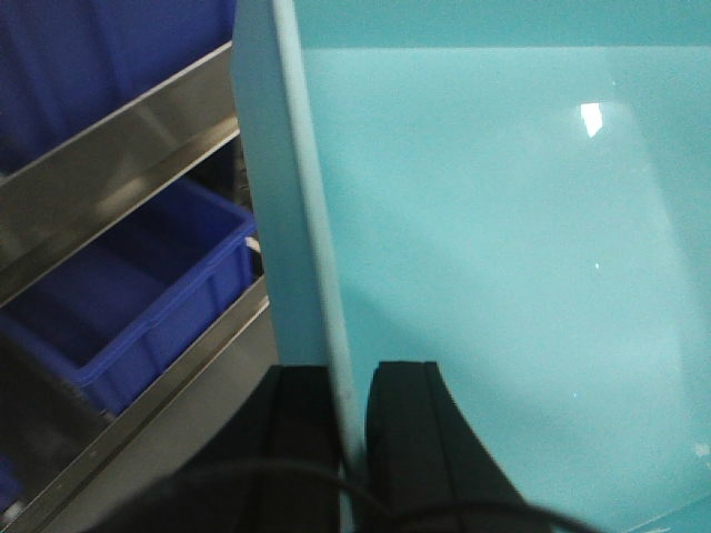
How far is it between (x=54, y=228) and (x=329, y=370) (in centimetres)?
41.4

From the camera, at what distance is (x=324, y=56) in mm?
210

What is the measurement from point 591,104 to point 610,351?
0.113 m

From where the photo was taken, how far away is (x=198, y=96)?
0.505 metres

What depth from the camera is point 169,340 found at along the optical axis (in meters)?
0.903

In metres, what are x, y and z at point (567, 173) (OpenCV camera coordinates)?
(0.101, -0.031, 0.248)

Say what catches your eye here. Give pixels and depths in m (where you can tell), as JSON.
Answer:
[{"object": "royal-blue crate", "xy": [144, 300]}, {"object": "pale blue bin", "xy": [499, 278], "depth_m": 0.223}, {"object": "brushed steel shelf rail", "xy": [121, 133], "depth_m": 0.454}]

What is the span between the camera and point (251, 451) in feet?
0.258

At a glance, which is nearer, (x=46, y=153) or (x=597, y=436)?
(x=597, y=436)

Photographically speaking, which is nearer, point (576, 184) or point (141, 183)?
point (576, 184)

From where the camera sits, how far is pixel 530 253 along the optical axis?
9.12 inches

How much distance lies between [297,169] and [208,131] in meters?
0.456

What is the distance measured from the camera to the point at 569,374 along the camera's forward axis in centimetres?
22.4

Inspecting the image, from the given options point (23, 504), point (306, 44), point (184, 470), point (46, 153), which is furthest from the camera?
point (23, 504)

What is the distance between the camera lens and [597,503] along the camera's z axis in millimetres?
222

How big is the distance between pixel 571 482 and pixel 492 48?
0.183m

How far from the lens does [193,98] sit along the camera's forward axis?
0.501 metres

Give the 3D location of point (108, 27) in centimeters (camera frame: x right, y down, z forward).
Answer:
(-17.0, -15.8, 40.6)
